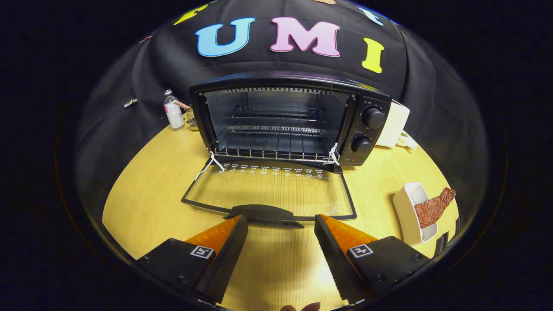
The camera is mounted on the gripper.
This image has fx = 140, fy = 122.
Q: How far does pixel <201, 139> lie from the point of view of this shot?
[A] 26.0 centimeters
[B] 38.9 centimeters
A: [B] 38.9 centimeters
Q: How far does pixel <339, 83> lie from the point of view of this shot?
[A] 22.9 centimeters
[B] 14.7 centimeters
[C] 56.1 centimeters
[D] 35.9 centimeters
A: [B] 14.7 centimeters
Q: Let me check the distance from pixel <186, 167> to pixel <386, 174>.
[A] 47.7 centimeters
[B] 27.1 centimeters
A: [A] 47.7 centimeters
Q: Depth estimate for pixel <386, 174>, please.
[A] 2.6 centimeters
[B] 5.6 centimeters
[C] 12.1 centimeters
[D] 26.2 centimeters
A: [D] 26.2 centimeters
Q: Please compute the straight-line distance between pixel <339, 83> and pixel <333, 184>.
[A] 19.8 centimeters
[B] 12.1 centimeters
[C] 32.5 centimeters
[D] 53.2 centimeters
A: [A] 19.8 centimeters
Q: which one is more distant pixel <354, 239> or pixel <186, 167>
[A] pixel <354, 239>
[B] pixel <186, 167>
A: [B] pixel <186, 167>
